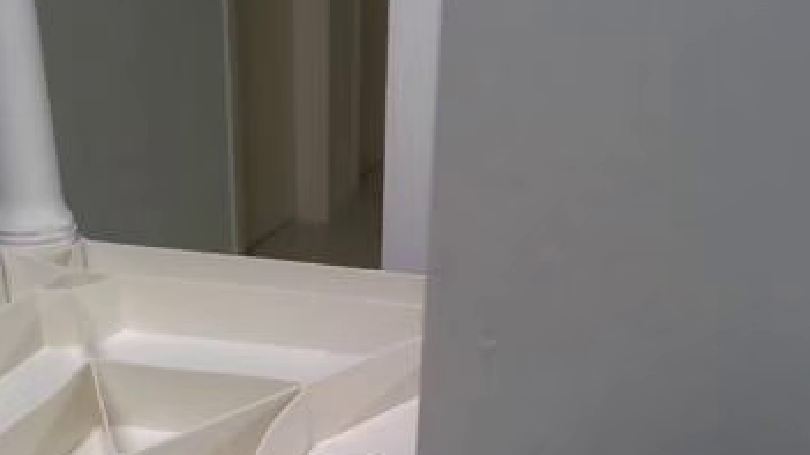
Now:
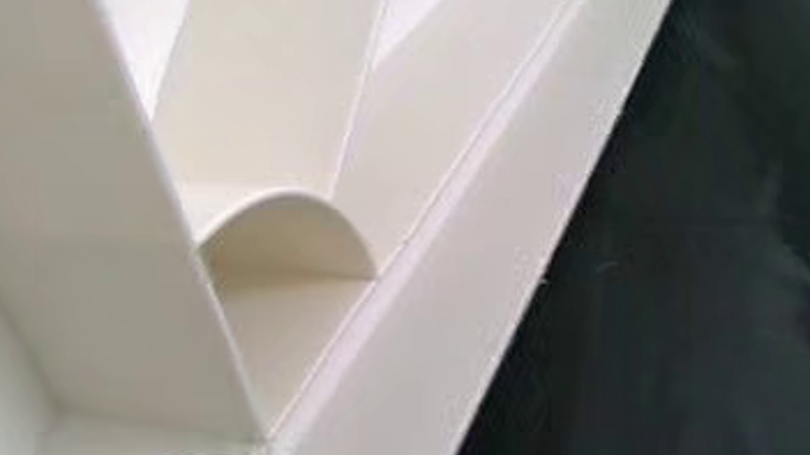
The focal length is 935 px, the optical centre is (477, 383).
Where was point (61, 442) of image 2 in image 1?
out of view
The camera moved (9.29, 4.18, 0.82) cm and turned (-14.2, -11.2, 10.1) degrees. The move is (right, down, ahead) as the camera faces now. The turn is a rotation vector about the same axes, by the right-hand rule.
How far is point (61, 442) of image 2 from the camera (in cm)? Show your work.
Same point in image 1: out of view, so can't triangulate
Depth by eye ≈ 11.9 cm
